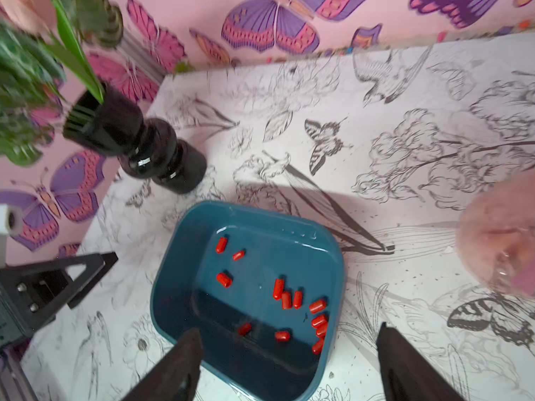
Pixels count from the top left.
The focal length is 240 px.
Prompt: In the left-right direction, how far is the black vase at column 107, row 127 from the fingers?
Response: 24.2 centimeters to the left.

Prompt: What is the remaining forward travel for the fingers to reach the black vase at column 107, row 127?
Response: 25.7 centimeters.

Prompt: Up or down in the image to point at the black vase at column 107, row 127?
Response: Up.

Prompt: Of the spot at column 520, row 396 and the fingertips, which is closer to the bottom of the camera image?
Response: The spot at column 520, row 396.

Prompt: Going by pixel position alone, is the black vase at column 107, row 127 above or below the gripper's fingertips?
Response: Above.

